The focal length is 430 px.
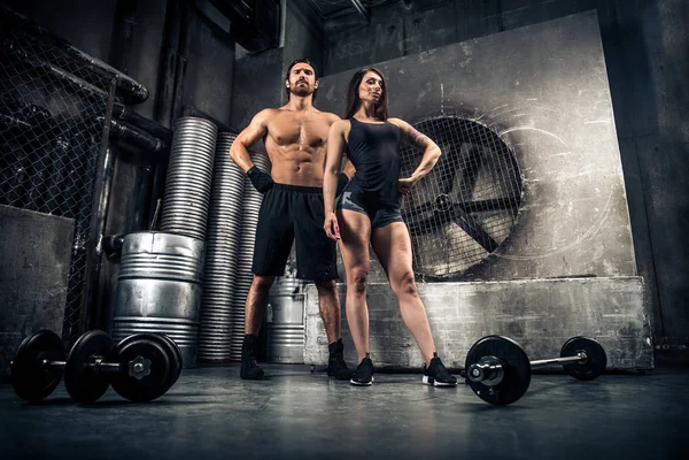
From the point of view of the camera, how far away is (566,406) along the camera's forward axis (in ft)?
5.65

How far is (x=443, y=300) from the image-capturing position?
3260 mm

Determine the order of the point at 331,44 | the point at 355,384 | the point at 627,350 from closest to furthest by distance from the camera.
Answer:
the point at 355,384
the point at 627,350
the point at 331,44

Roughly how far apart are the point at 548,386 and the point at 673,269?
9.08 feet

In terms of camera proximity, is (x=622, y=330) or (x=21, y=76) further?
(x=21, y=76)

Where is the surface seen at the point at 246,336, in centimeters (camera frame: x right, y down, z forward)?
(-65, 71, 287)

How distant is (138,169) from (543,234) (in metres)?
4.28

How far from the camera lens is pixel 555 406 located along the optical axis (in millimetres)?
1723

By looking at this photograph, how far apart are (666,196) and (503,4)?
3071 mm

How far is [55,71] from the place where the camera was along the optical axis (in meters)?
3.86

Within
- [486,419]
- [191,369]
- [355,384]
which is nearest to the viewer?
[486,419]

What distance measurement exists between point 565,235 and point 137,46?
4915 mm

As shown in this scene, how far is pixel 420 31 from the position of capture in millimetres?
5973

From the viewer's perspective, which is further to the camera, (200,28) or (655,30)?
(200,28)

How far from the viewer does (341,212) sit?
2648 mm

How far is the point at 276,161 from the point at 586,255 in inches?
102

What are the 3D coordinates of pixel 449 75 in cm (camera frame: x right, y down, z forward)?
(107, -158, 441)

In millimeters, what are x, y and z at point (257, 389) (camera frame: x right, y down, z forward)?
(-451, 826, 2240)

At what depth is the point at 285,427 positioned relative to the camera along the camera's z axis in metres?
1.32

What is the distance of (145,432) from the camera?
1230mm

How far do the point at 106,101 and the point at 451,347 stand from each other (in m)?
3.94

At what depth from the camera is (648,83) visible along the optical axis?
4551 mm

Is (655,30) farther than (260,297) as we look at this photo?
Yes
